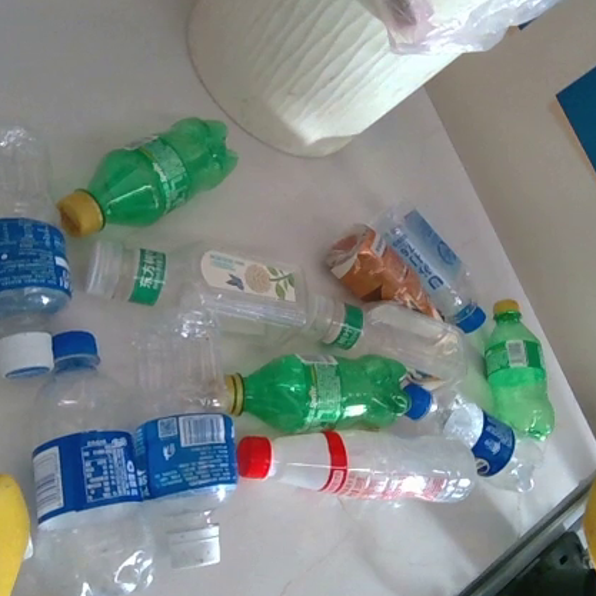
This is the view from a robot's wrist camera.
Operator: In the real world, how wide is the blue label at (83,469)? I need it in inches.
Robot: Roughly 2.1 in.
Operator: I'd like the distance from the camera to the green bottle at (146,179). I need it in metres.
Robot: Roughly 0.406 m.
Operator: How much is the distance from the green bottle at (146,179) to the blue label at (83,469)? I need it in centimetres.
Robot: Roughly 20.6 cm.
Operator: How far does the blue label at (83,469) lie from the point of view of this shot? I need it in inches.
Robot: Roughly 12.0 in.
